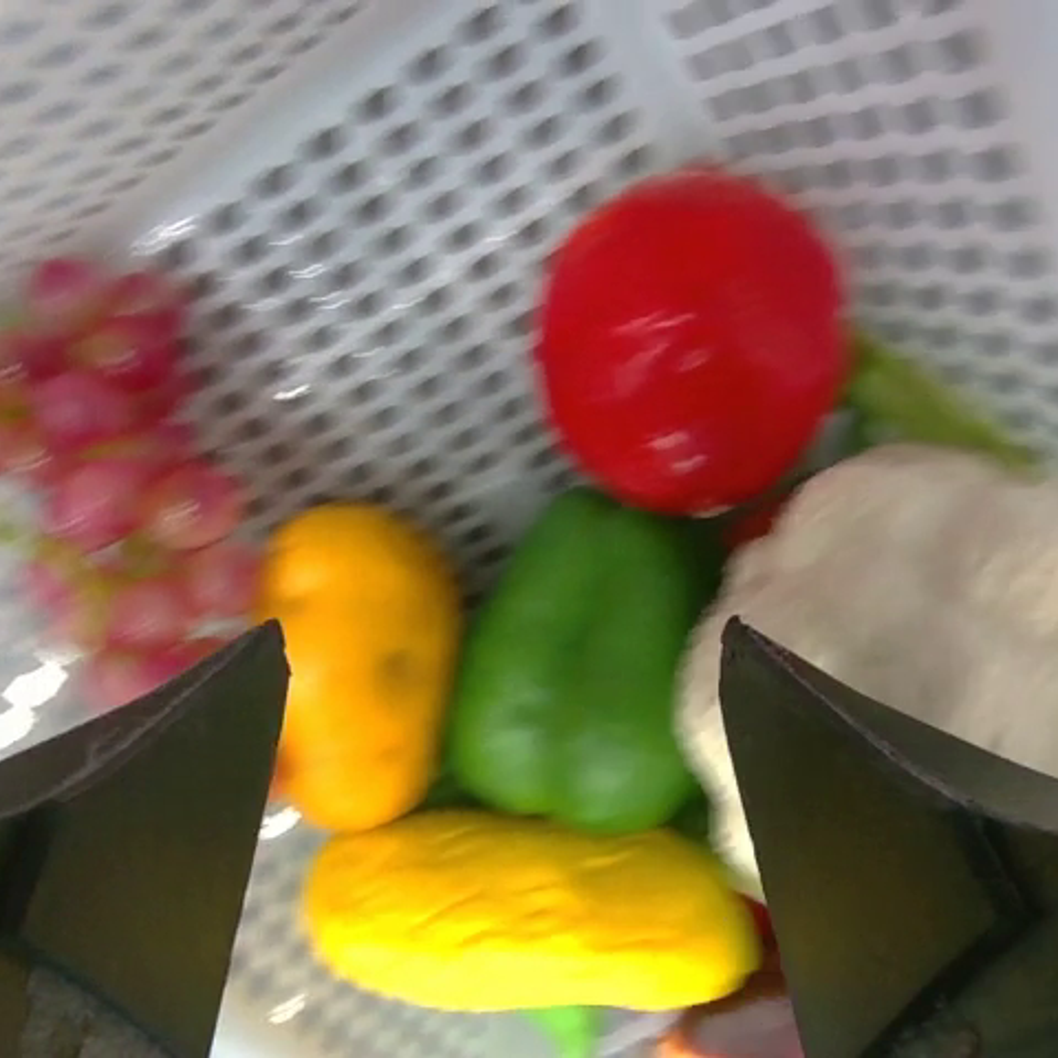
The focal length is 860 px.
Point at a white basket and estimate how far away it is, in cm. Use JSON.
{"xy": [362, 175], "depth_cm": 21.8}
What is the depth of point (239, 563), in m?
0.205
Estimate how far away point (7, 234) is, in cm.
18.1
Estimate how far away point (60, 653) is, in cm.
21.4
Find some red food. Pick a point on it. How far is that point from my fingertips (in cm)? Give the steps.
Where the fingertips would meet: at (500, 651), depth ≈ 14.9 cm
Red food: at (695, 336), depth ≈ 18.0 cm
Ahead = object depth - fingertip depth = 18.0 - 14.9 = 3.1 cm
Right of the fingertips ≈ 4.0 cm
Down from the fingertips ≈ -6.1 cm
Distance = √(ahead² + right² + down²) = √(3.1² + 4.0² + (-6.1)²) = 7.9 cm
